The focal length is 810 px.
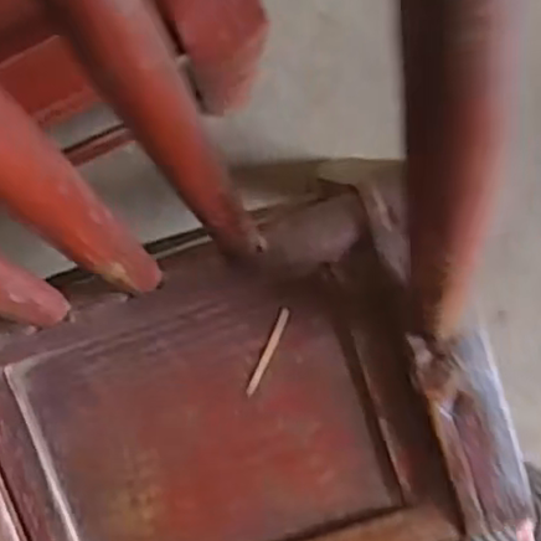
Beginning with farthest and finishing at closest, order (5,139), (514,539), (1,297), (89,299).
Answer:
(514,539)
(89,299)
(1,297)
(5,139)

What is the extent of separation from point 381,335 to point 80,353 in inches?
7.10

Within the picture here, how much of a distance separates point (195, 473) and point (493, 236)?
373 mm

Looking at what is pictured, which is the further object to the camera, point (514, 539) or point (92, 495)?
point (514, 539)

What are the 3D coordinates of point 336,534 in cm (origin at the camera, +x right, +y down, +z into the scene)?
(4.1, 16.3, 48.7)

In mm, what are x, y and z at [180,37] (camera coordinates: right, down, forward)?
(-43, -110, 399)

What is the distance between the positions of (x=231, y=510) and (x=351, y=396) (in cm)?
10.3

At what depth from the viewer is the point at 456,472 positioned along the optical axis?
0.479 meters

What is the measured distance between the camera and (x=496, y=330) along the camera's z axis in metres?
0.720

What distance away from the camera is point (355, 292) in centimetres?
47.8

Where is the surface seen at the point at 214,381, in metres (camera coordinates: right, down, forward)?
(-0.034, 0.067, 0.484)

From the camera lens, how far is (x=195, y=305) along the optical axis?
0.479m

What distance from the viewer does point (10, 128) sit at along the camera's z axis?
9.55 inches

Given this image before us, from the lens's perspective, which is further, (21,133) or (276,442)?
(276,442)

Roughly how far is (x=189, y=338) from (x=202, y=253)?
53 mm

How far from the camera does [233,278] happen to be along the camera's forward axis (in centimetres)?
47.5

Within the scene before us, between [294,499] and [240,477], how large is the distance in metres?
0.038

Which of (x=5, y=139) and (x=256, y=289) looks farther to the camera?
(x=256, y=289)

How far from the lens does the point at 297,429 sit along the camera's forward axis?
0.494 meters

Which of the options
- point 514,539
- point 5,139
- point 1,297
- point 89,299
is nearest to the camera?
point 5,139

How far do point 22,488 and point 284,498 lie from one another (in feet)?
0.528

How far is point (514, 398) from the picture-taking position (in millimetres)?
733

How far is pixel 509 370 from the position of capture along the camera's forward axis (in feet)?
2.408
